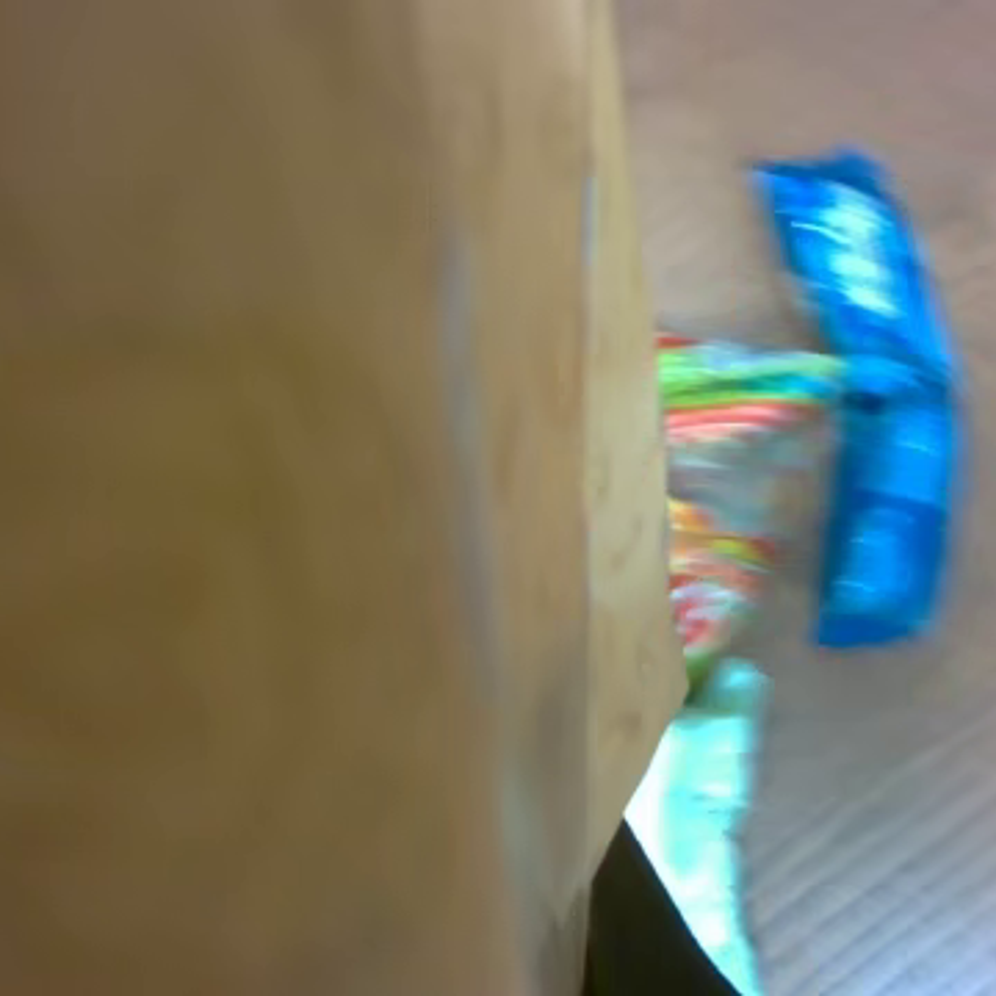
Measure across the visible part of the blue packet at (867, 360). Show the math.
Real span ≈ 18.9 cm
Endpoints: (839, 153), (905, 636)
Apparent span = √((905 - 839)² + (636 - 153)²) = 487 px
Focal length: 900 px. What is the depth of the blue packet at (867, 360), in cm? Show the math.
Distance from the camera = focal length · real span / apparent span = 900 · 18.9 / 487 = 34.9 cm
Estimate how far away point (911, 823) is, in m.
0.333
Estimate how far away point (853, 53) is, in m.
0.356
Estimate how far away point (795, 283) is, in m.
0.352
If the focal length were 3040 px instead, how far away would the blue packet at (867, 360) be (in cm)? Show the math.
Distance from the camera = focal length · real span / apparent span = 3040 · 18.9 / 487 = 118.0 cm
